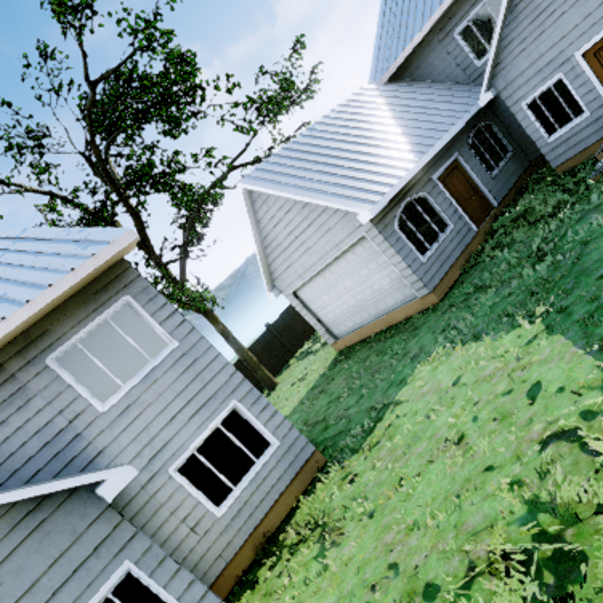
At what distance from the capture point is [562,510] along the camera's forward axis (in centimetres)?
528

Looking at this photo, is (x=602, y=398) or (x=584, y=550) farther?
(x=602, y=398)

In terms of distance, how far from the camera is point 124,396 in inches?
390

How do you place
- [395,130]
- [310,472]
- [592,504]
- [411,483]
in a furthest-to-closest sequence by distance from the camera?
[395,130] → [310,472] → [411,483] → [592,504]

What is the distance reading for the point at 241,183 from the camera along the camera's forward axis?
16.6 m

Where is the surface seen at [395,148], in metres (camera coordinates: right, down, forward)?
(2.94, -4.60, 16.37)

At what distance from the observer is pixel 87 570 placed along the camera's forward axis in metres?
6.14

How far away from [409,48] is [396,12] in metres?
3.14

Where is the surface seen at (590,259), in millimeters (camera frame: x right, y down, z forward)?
(5549, -777, 9627)

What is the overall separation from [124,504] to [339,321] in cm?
1093

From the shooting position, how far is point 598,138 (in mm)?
14388

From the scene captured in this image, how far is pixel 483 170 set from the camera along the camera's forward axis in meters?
17.6

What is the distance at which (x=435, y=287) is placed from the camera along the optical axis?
48.9ft

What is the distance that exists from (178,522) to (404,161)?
11.7m

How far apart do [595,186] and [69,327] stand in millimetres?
12107

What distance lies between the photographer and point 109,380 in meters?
9.96

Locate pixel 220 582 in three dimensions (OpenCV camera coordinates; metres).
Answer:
(-1.57, 5.47, 9.46)

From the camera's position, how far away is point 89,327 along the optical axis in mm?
10076

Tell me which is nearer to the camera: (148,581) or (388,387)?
(148,581)

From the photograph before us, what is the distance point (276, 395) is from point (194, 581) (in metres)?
15.7

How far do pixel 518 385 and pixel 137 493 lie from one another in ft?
23.2

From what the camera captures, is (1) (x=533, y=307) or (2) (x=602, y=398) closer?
(2) (x=602, y=398)

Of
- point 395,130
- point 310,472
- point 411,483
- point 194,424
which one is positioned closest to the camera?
point 411,483
